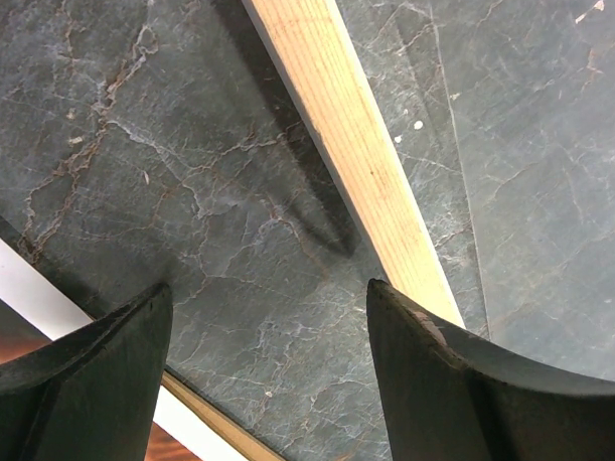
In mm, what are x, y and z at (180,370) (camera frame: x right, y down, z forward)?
(-50, 55, 166)

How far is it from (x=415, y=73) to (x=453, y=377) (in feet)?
0.29

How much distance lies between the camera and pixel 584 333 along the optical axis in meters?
0.21

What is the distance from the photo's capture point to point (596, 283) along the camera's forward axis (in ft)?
0.63

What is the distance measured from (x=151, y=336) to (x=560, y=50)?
0.489 feet

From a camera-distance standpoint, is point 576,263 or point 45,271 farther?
point 576,263

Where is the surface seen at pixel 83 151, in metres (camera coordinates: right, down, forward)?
(-0.064, -0.023, 0.120)

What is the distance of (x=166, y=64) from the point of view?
0.376ft

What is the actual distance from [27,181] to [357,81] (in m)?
0.10

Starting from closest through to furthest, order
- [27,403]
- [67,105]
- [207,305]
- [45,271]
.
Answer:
[27,403]
[67,105]
[45,271]
[207,305]

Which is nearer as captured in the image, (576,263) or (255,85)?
(255,85)

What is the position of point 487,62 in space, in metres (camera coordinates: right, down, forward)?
(0.054, -0.050, 0.136)

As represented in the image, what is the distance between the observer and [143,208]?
5.19 inches

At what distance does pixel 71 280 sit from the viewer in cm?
13.7

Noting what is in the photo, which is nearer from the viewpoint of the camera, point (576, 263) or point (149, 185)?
point (149, 185)

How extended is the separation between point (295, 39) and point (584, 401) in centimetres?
8.8

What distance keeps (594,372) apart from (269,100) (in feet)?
0.69

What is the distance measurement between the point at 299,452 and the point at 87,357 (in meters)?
0.15

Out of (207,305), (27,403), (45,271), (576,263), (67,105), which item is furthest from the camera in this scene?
(576,263)

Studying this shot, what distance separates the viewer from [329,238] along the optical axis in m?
0.15

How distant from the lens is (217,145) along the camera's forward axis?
128 mm

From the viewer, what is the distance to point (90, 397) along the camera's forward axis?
0.08 m

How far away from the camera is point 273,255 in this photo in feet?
0.49
